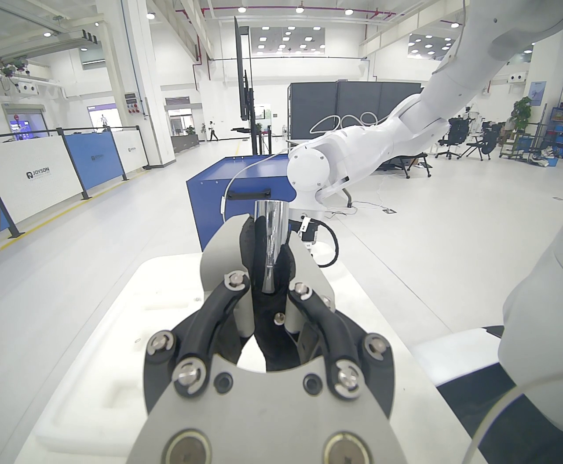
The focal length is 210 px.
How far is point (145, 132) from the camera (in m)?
5.255
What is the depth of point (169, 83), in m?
6.001
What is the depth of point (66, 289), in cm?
147.3
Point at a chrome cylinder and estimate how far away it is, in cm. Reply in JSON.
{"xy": [270, 213], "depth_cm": 11.6}
